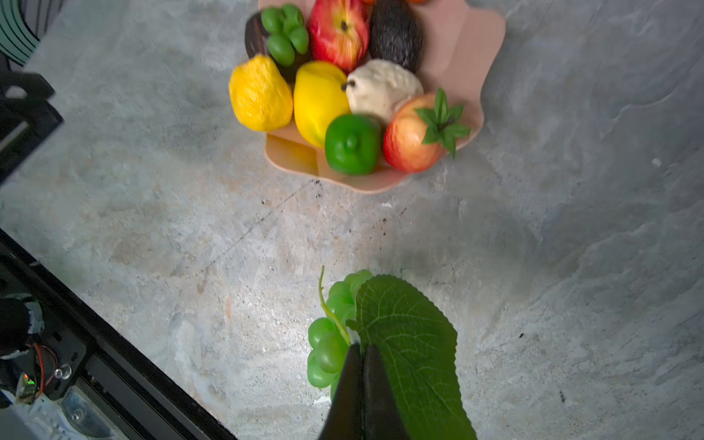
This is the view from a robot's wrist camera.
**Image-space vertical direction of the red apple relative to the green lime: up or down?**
up

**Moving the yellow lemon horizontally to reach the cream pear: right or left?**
right

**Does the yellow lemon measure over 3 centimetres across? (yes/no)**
yes

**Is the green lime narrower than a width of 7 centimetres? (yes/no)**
yes

